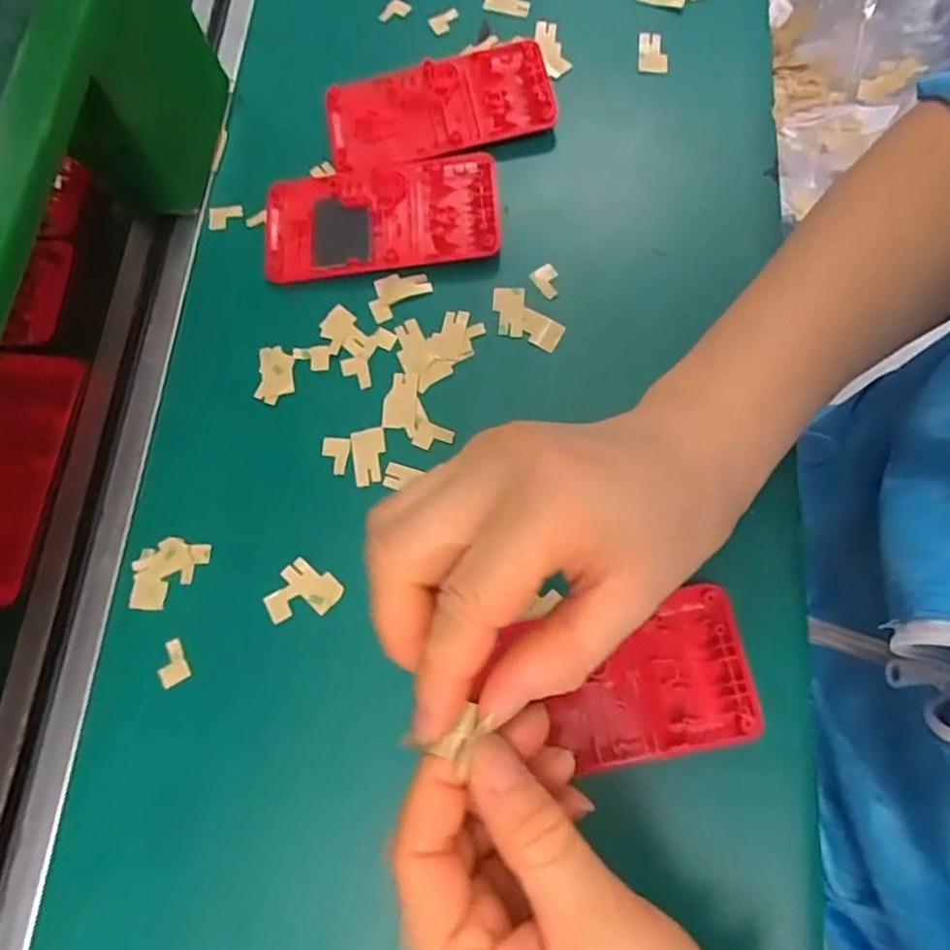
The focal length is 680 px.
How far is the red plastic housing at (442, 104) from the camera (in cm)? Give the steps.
Edge pixels: (330, 133), (551, 81)
Actual size ≈ 12.4 cm
Size in the image = √((551 - 330)² + (133 - 81)²) = 227 px
Distance = focal length · actual size / size in the image = 680 · 12.4 / 227 = 37.1 cm
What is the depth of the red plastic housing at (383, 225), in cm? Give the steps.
Edge pixels: (265, 234), (499, 203)
Actual size ≈ 12.2 cm
Size in the image = √((499 - 265)² + (234 - 203)²) = 236 px
Distance = focal length · actual size / size in the image = 680 · 12.2 / 236 = 35.2 cm
